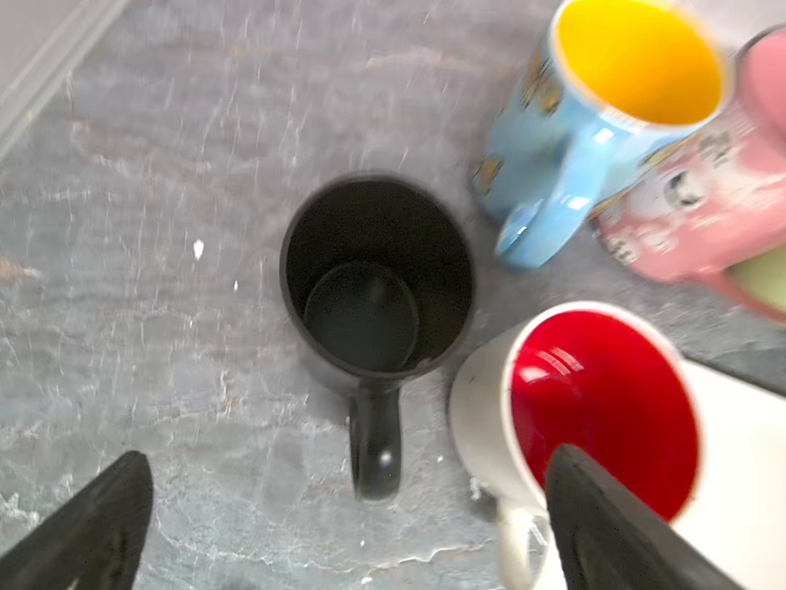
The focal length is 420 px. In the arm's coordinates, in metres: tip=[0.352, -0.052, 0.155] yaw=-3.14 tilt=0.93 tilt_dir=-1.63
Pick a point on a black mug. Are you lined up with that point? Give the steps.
Black mug: pixel (375, 275)
Spot straight below the gripper: (329, 470)
Offset right in the image ≈ 0.025 m
Offset up in the image ≈ 0.100 m
Image right, in the arm's axes = (cos(yaw), sin(yaw)) = (cos(-3.14), sin(-3.14)) = (-1.000, -0.002)
Image up, in the arm's axes = (-sin(yaw), cos(yaw)) = (0.002, -1.000)
Move = offset right · image right + offset up · image up = 0.025 · (-1.000, -0.002) + 0.100 · (0.002, -1.000) = (-0.025, -0.100) m
Target = tip + move = (0.352, -0.052) + (-0.025, -0.100) = (0.327, -0.152) m
Distance to move = √((-0.025)² + (-0.100)²) = 0.103 m
Lined up (within 0.02 m)? 0.103 ≥ 0.02, so no
